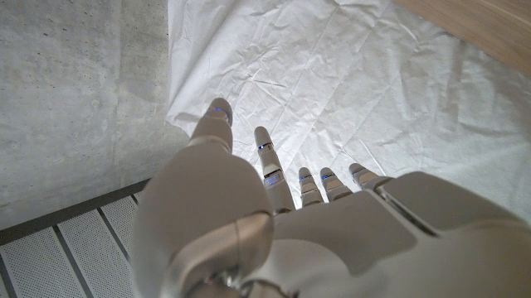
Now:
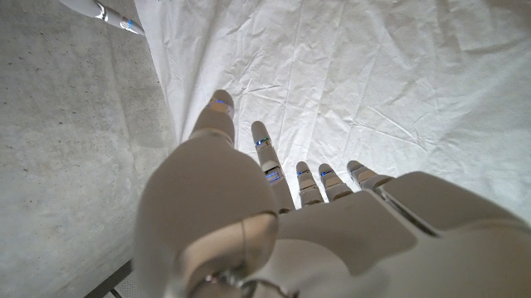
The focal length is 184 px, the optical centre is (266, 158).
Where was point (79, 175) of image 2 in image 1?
[51, 96]
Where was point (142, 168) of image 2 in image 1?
[124, 114]
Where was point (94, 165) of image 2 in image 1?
[72, 93]
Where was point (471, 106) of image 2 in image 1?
[449, 176]
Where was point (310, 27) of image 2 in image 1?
[331, 42]
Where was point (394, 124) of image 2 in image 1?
[378, 166]
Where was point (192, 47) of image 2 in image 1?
[212, 13]
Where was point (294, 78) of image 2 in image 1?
[301, 85]
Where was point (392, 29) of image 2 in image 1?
[405, 76]
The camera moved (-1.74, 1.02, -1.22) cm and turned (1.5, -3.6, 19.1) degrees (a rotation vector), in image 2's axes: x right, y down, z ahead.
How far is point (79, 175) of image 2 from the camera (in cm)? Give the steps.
In image 1: (51, 96)
Lens distortion: small, but non-square pixels can throw off triangulation
Depth by eye ~ 82.7 cm
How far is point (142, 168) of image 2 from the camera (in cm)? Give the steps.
In image 1: (124, 114)
Lens distortion: small
Without the rotation = (124, 114) rotated by (-1.5, 3.6, -19.1) degrees = (136, 165)
Shift in x = 136 - 142 = -6 px, too small to triangulate
Depth by eye ~ 110.8 cm
